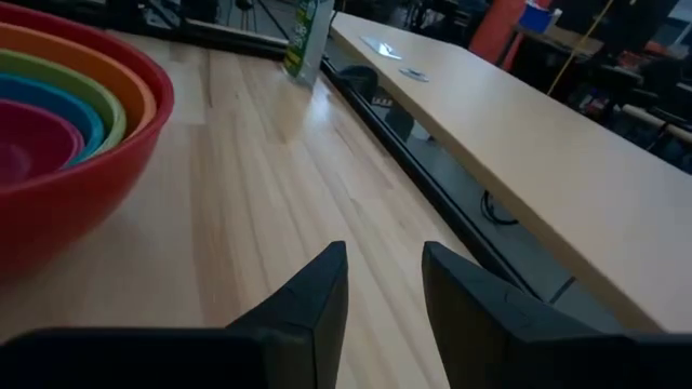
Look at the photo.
The left/right gap between the gripper fingers and the green bowl @ (29, 66) measures 9 inches to the left.
In the pointing direction, the distance still to close between the jaws and the orange bowl @ (23, 39) is 7 inches.
In the gripper's forward direction, the gap from the tips to the green bowl @ (29, 66) measures 7 inches.
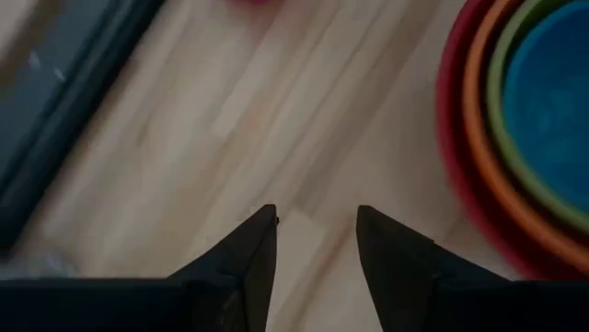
The left/right gap between the gripper fingers and the green bowl @ (561, 210) measures 6 inches to the right.
In the pointing direction, the distance still to close between the jaws and the blue bowl @ (547, 83) is 5 inches.
In the gripper's forward direction, the gap from the tips to the green bowl @ (561, 210) measures 2 inches.
